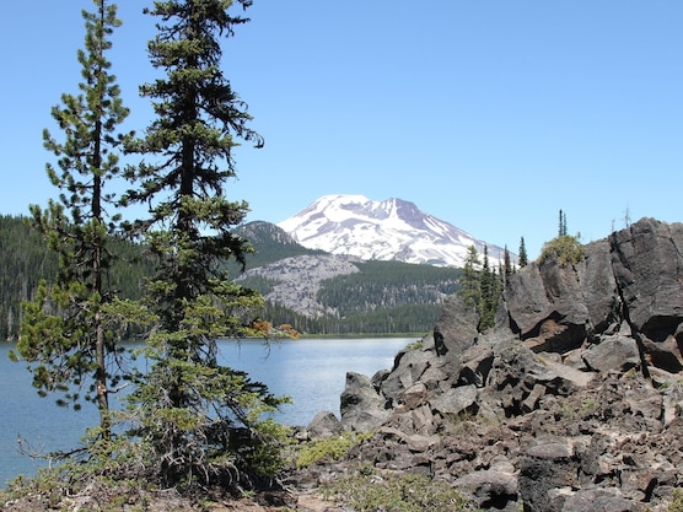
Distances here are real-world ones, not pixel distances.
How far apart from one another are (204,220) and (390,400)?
22.4 meters

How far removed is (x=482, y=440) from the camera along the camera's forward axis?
84.0ft

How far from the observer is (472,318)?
39.5 m

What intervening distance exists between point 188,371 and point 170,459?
2291 millimetres

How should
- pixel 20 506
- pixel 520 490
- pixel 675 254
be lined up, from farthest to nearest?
1. pixel 675 254
2. pixel 520 490
3. pixel 20 506

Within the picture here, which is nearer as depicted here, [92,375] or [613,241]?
[92,375]

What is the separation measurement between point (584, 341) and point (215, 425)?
19.7 meters

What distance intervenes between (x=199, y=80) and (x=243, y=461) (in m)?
10.9

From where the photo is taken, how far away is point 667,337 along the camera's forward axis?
92.5 feet

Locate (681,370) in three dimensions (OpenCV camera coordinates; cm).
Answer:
(1356, 456, 2755)

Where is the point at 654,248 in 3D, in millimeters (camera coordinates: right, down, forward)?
(13561, -318, 29954)

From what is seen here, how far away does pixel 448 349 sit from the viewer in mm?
37853

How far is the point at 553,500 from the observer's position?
18.0 metres

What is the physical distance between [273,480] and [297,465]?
580 cm

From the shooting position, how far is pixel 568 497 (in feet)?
57.7

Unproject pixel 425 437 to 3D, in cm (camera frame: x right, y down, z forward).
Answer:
(328, 708, 2709)

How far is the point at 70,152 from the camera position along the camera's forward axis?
69.9 feet

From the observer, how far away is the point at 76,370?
20827 mm

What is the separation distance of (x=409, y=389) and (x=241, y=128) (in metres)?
16.8

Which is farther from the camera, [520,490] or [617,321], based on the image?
[617,321]

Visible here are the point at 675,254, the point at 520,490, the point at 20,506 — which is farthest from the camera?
the point at 675,254

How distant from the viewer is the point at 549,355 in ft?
107
